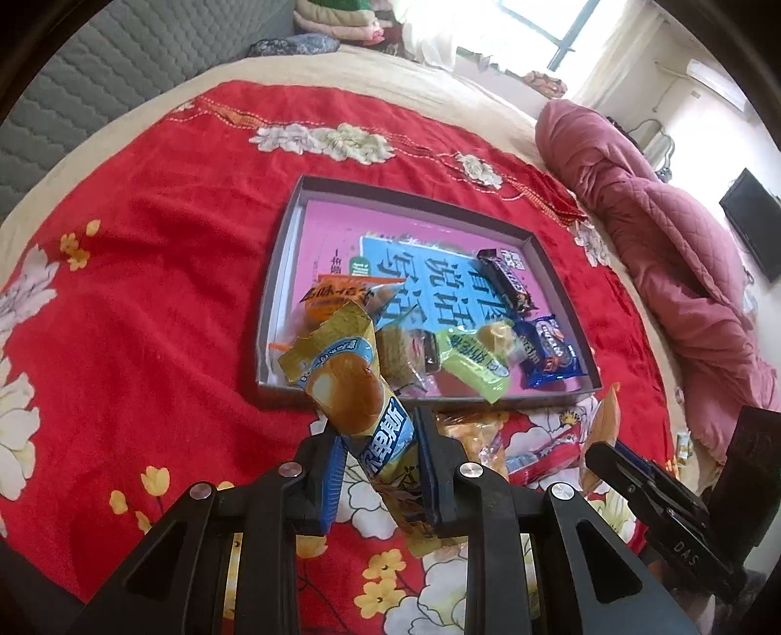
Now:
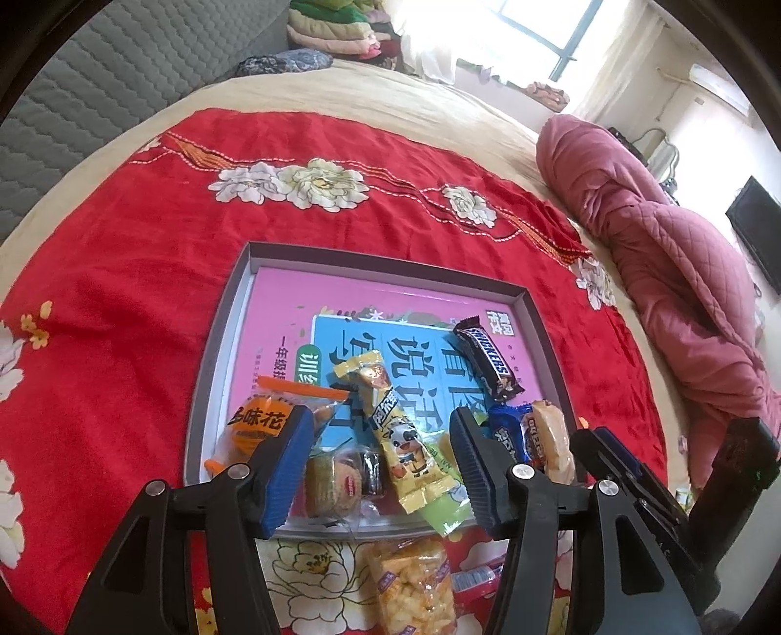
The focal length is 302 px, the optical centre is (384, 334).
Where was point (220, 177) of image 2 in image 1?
[258, 133]
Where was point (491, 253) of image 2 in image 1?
[501, 207]
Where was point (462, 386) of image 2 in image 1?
[488, 300]
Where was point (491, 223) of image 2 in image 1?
[498, 186]
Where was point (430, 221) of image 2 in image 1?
[448, 177]
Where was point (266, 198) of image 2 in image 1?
[305, 151]
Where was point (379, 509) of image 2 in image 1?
[438, 381]
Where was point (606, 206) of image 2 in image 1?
[600, 182]
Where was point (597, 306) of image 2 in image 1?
[593, 264]
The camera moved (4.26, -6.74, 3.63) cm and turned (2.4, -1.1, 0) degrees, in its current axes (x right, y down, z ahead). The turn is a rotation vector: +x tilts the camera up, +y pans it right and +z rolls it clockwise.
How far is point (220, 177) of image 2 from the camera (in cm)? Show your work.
In image 1: (258, 133)
Lens distortion: too large to triangulate
Estimated depth ≈ 31.1 cm
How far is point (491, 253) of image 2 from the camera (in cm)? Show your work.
In image 1: (501, 207)
Lens distortion: too large to triangulate
Estimated depth ≈ 37.4 cm
